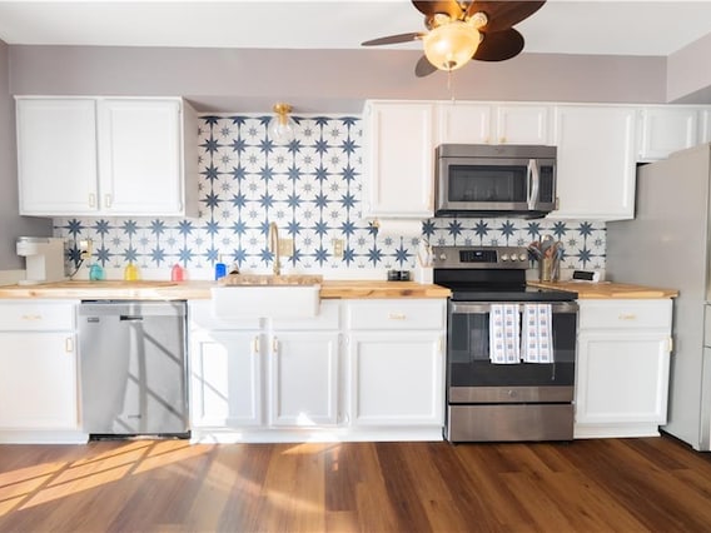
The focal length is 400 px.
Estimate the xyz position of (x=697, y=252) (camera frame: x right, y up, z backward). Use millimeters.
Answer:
(1922, 81, -2364)

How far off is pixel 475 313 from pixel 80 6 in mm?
2726

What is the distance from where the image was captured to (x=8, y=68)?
2427 millimetres

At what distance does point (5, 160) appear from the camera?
241 cm

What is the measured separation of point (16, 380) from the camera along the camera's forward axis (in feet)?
7.39

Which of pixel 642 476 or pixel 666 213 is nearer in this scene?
pixel 642 476

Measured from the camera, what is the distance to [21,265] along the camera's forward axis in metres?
2.58

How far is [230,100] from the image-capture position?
2.61 metres

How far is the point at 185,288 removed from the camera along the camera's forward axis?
2363mm

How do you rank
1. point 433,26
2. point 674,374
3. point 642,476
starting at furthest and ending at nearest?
point 674,374
point 642,476
point 433,26

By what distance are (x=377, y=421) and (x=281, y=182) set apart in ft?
5.76

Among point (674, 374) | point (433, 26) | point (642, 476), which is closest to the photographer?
point (433, 26)

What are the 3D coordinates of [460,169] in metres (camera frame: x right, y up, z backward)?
(0.65, 0.61, -2.58)

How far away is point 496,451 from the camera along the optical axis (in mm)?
2368

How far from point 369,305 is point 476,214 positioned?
1010mm

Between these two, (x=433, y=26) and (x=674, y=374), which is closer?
(x=433, y=26)

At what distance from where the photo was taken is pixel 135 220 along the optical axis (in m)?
2.85

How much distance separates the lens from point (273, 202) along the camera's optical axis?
2931 mm

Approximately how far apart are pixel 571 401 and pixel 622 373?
1.24 ft

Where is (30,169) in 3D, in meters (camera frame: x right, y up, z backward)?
(-2.07, 0.62, -2.48)

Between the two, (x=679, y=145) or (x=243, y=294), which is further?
(x=679, y=145)

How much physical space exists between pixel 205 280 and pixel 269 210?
2.24 ft

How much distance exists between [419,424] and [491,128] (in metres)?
1.92
